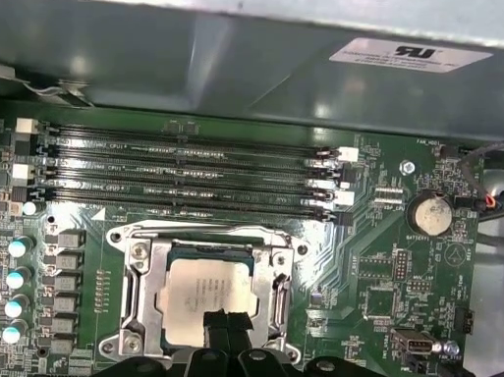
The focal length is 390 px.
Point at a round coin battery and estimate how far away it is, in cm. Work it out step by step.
Location: (430, 214)
Endpoints: (408, 205), (452, 220)
Apparent span = sqrt((452 - 408)^2 + (220 - 205)^2) = 46 px
Physical span ≈ 2.4 cm
Distance = focal length * physical span / apparent span = 390 * 2.4 / 46 = 20.3 cm
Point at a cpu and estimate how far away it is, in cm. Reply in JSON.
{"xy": [211, 295], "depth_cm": 19.1}
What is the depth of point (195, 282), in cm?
19.0
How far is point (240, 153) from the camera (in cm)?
19.6
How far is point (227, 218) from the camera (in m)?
0.197
